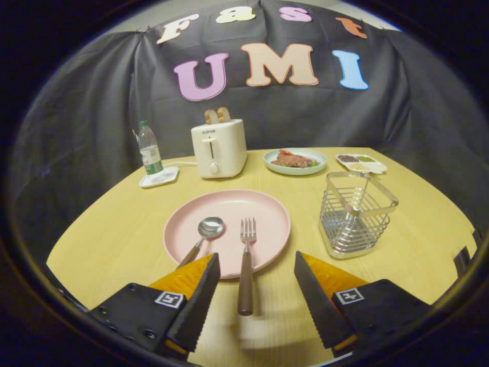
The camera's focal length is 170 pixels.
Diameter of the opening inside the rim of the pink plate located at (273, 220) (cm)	20cm
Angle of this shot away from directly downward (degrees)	61 deg
